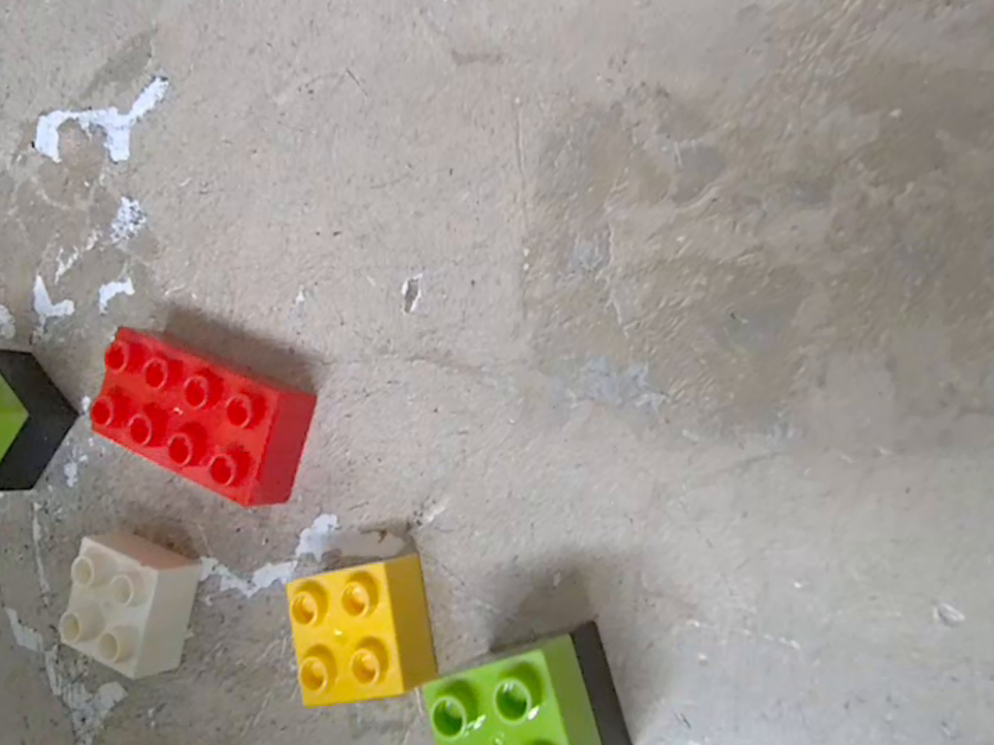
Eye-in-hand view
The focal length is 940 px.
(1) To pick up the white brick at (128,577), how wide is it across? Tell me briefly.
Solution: 1.5 inches wide.
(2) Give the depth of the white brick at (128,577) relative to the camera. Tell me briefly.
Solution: 10.8 inches, roughly.
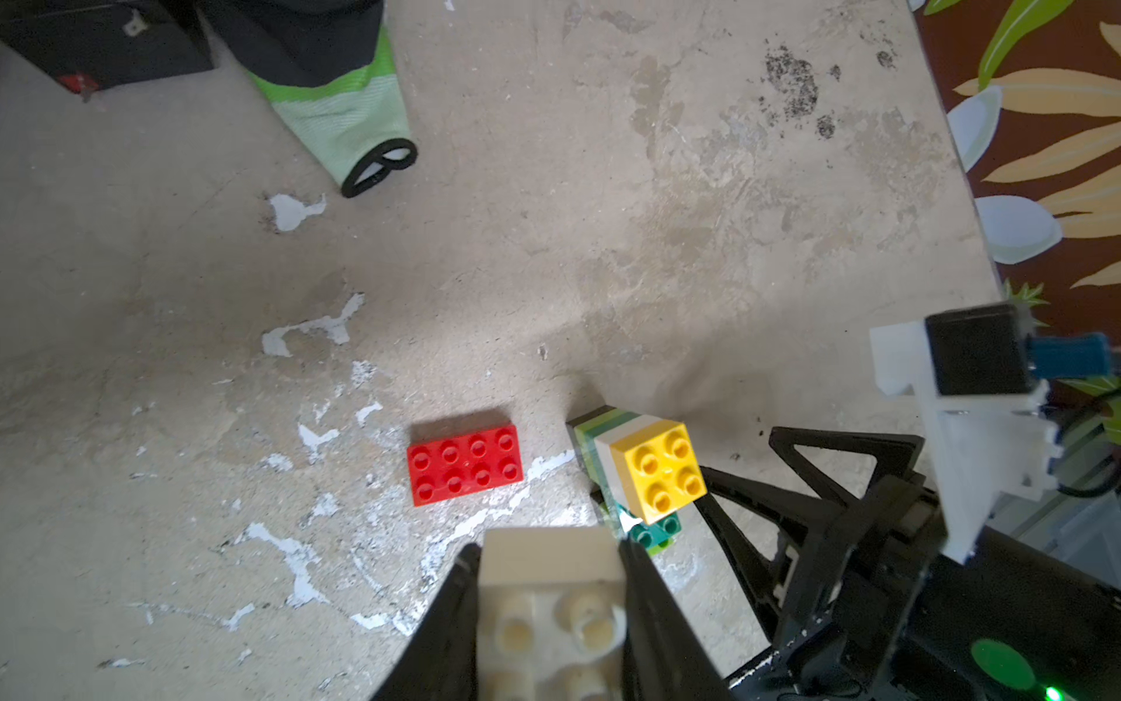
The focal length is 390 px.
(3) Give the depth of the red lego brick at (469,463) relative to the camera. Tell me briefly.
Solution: 9.0 inches, roughly.
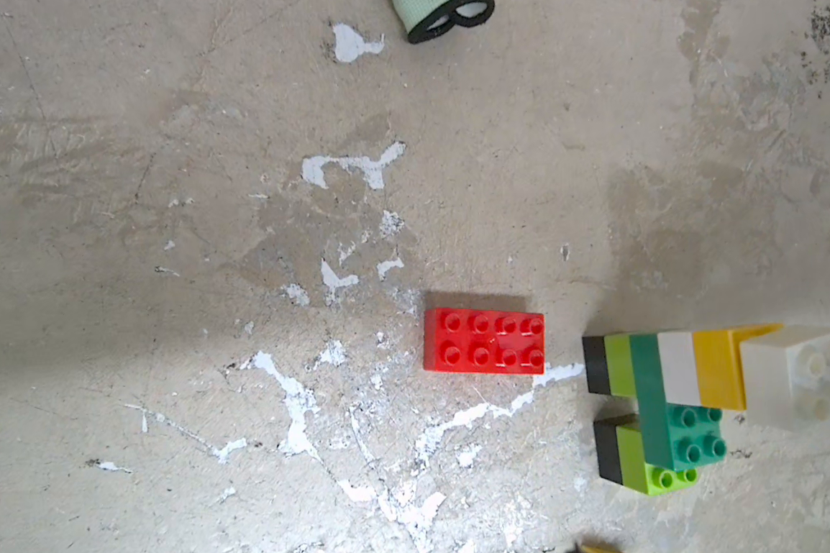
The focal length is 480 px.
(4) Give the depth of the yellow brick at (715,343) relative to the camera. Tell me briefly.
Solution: 8.3 inches, roughly.
